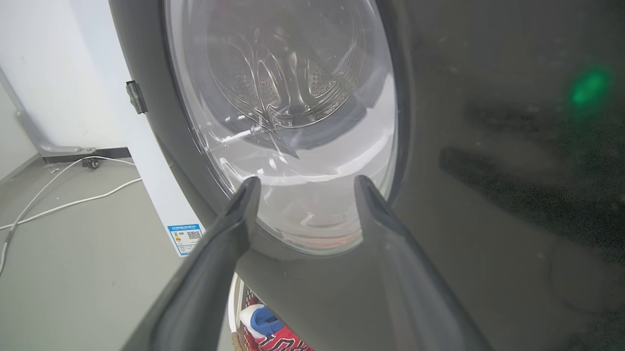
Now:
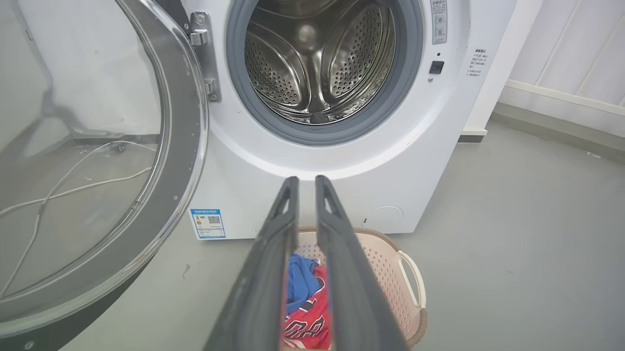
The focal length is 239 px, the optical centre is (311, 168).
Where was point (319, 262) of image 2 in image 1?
hidden
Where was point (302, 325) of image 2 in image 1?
[290, 343]
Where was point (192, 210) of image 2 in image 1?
[169, 227]
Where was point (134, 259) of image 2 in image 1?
moved
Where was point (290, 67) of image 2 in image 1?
[268, 70]
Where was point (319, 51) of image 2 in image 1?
[294, 53]
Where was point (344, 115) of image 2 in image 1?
[324, 115]
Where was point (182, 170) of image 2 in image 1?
moved
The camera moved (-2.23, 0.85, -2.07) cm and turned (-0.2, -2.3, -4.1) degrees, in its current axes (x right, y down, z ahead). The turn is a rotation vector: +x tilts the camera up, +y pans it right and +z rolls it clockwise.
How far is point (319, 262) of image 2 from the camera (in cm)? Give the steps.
Match in image 1: hidden, so can't triangulate
Depth by eye ≈ 52.7 cm
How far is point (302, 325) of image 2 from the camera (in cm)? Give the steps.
Match in image 1: (290, 343)
Lens distortion: small
With the camera's turn undone = (290, 343) rotated by (0.2, 2.3, 4.1) degrees = (287, 339)
Disparity in x = 287 - 302 = -15 px
Pixels from centre = 287 - 311 = -24 px
Depth = (focal length * move right - pixels from centre * move ahead) / disparity = (239 * (-2.23) - (-24) * (-2.07)) / (-15) = (-532.97 - 49.68) / (-15) = -582.65 / (-15) = 38.8 cm
